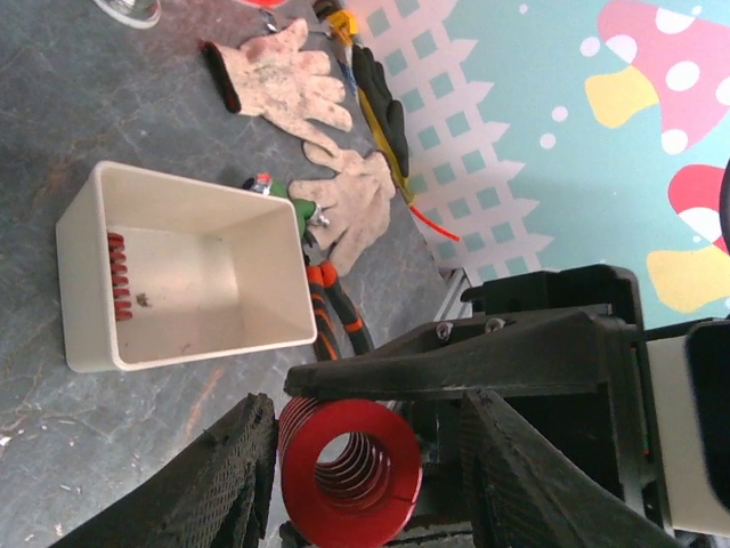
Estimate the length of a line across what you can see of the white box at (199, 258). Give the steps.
Physical size ≈ 15.7 cm
Edges: (59, 272), (300, 249)
Size in the image = sqrt((300 - 59)^2 + (272 - 249)^2) = 242 px
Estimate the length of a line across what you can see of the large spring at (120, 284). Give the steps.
Physical size ≈ 5.6 cm
Edges: (115, 233), (124, 320)
Size in the image = sqrt((124 - 115)^2 + (320 - 233)^2) = 87 px
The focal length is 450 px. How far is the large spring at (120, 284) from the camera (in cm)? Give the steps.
Depth = focal length * physical size / size in the image = 450 * 5.6 / 87 = 29.0 cm
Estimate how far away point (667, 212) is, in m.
0.620
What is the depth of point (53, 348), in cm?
25.1
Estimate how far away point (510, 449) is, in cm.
6.8
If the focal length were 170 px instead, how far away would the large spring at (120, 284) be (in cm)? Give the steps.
Depth = focal length * physical size / size in the image = 170 * 5.6 / 87 = 10.9 cm
